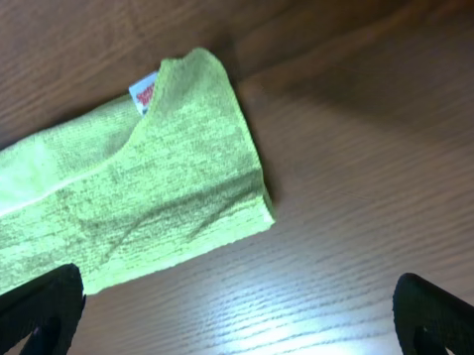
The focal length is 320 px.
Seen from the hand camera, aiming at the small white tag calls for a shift up.
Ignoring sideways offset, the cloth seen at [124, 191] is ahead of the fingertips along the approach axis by 129 mm.
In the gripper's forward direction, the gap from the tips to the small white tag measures 142 mm.
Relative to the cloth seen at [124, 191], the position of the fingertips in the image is lower.
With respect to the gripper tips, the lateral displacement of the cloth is 80 mm left.
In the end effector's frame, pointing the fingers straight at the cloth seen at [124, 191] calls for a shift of 80 mm left and 32 mm down.
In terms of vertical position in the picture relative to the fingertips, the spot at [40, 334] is further down.
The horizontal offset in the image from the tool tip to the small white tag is 63 mm left.
